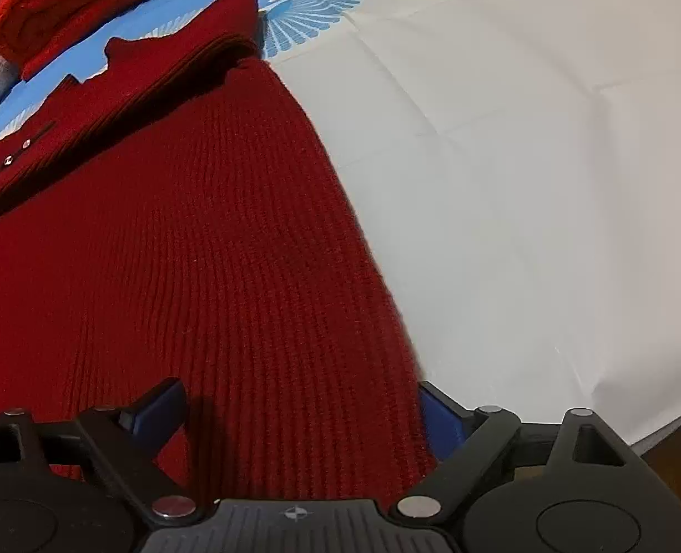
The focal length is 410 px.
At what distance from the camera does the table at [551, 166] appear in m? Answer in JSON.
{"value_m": 0.211}
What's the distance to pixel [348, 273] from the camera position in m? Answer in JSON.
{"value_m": 0.193}
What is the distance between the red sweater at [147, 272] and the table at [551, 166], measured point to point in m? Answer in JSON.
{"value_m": 0.242}
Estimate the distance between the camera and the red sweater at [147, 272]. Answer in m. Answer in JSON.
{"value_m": 0.222}
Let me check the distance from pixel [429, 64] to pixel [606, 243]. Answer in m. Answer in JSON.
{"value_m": 0.195}
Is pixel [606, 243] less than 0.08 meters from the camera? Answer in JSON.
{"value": false}
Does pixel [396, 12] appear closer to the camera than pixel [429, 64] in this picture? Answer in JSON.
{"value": false}
